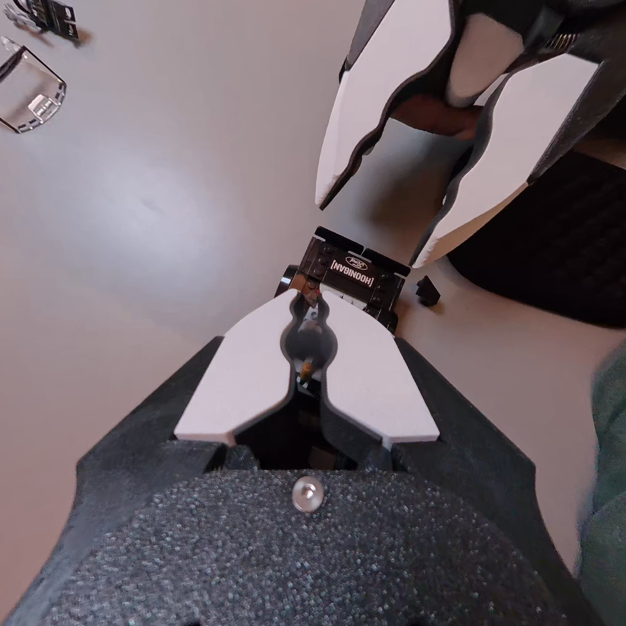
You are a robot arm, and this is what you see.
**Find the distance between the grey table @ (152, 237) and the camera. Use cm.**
Somewhere near 17.8 centimeters.

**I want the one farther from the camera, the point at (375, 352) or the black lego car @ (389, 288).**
Farther: the black lego car @ (389, 288)

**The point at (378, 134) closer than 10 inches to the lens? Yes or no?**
yes

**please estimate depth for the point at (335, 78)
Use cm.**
The camera is 21.1 centimeters from the point at (335, 78).

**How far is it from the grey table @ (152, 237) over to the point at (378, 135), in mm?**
Roughly 153 millimeters.

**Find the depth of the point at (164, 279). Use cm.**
The depth is 17.6 centimeters.

